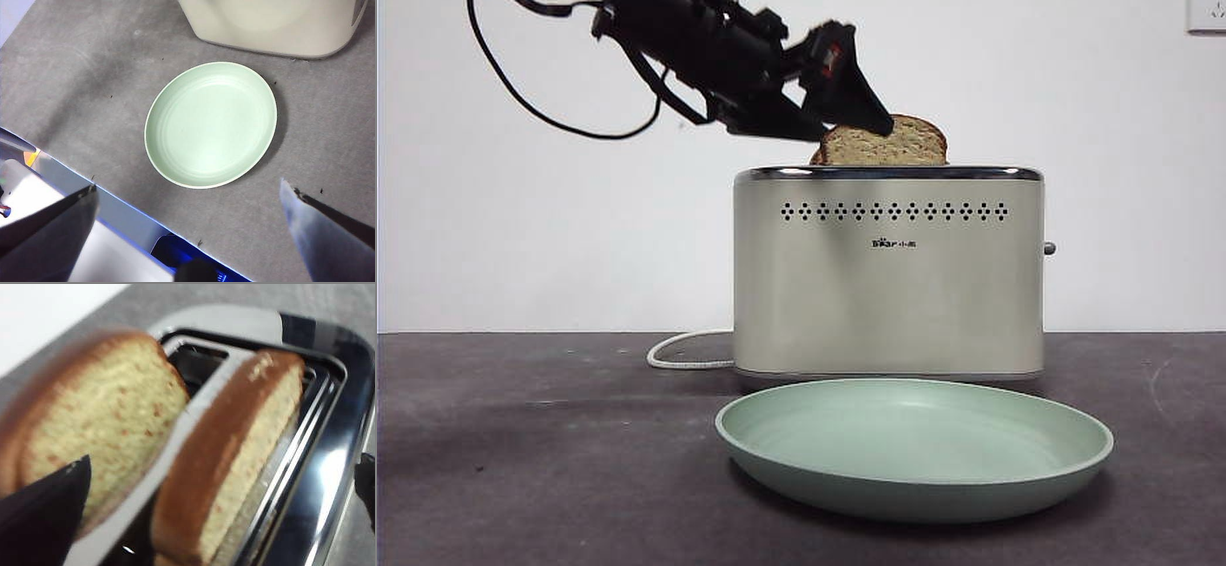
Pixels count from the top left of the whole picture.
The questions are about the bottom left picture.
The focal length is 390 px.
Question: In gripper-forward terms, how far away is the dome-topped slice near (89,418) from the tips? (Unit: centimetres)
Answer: around 5 cm

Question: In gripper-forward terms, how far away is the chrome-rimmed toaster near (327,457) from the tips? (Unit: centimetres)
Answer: around 4 cm

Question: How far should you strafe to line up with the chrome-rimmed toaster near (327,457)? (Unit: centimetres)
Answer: right 5 cm

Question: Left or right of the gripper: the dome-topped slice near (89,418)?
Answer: left

